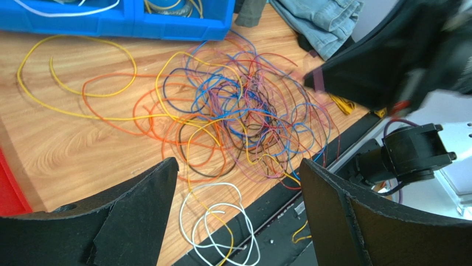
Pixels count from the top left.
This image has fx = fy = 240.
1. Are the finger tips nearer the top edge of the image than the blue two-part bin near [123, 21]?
No.
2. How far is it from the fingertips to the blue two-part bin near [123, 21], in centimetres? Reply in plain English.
The blue two-part bin near [123, 21] lies roughly 27.4 centimetres from the fingertips.
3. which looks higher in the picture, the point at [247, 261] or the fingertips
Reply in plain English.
The fingertips are higher in the picture.
